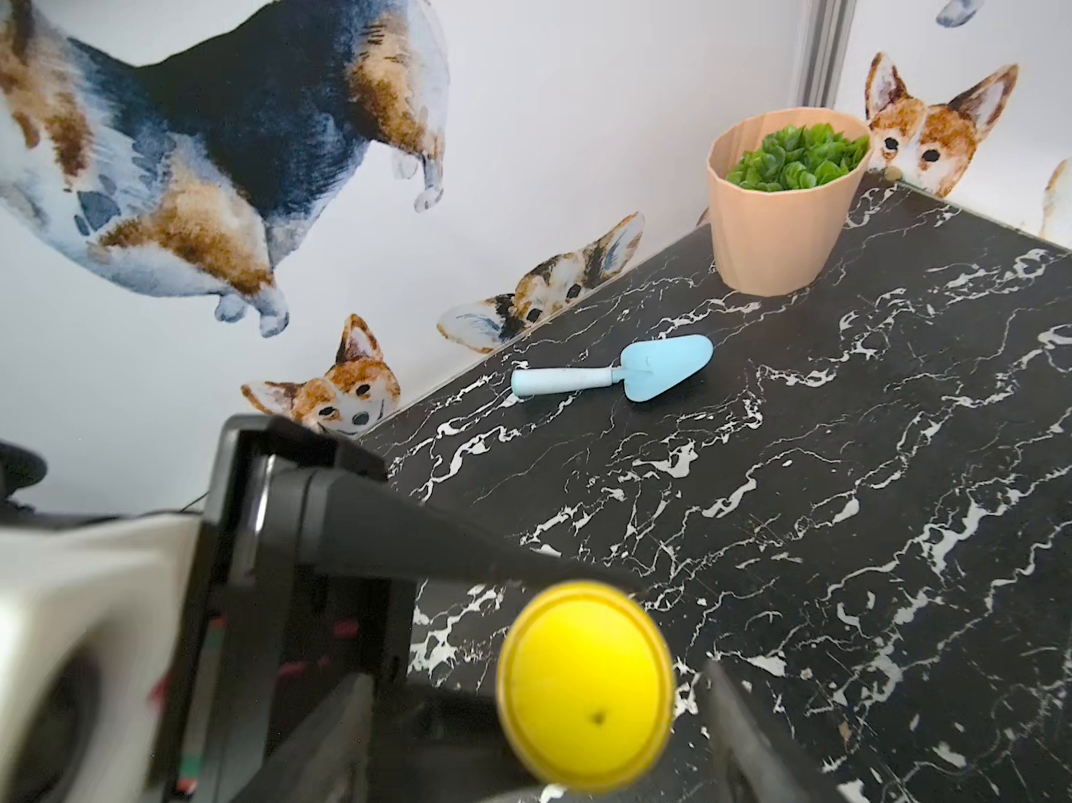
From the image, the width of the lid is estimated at 3.3 cm.
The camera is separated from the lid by 8.6 cm.
